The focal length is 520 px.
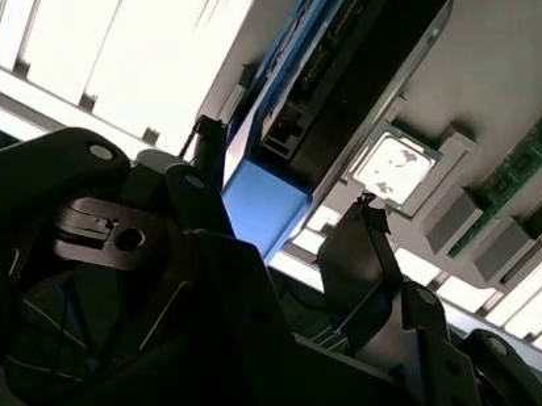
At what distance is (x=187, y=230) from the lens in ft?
0.316

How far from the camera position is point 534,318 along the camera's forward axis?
344mm

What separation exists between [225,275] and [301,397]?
0.024 meters

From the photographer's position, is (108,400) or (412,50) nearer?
(108,400)

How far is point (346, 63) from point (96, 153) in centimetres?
6.1

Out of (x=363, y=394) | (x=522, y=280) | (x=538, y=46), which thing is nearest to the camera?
(x=363, y=394)

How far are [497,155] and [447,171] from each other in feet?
0.096

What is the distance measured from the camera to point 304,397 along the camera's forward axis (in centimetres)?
6.9

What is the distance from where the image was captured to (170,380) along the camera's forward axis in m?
0.071

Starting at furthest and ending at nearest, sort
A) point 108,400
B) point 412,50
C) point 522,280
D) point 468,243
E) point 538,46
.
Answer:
point 522,280 > point 468,243 > point 538,46 > point 412,50 > point 108,400

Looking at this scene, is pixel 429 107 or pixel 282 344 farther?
pixel 429 107

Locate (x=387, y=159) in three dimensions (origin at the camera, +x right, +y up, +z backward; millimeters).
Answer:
(61, 22, -278)

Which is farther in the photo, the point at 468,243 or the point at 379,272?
the point at 468,243

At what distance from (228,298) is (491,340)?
2.74 inches

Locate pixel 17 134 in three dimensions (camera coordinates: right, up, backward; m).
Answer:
(-0.148, 0.040, -0.298)

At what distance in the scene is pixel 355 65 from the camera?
0.124 metres

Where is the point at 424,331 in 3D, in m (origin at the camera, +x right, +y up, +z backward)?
(0.029, -0.025, -0.100)

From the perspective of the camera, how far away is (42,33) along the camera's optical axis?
27.1cm

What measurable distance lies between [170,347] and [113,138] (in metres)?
0.239

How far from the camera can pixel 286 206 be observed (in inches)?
5.36

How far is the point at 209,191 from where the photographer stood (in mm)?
113

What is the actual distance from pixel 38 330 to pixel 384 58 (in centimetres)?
147.4

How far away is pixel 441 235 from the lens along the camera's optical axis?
0.293 m
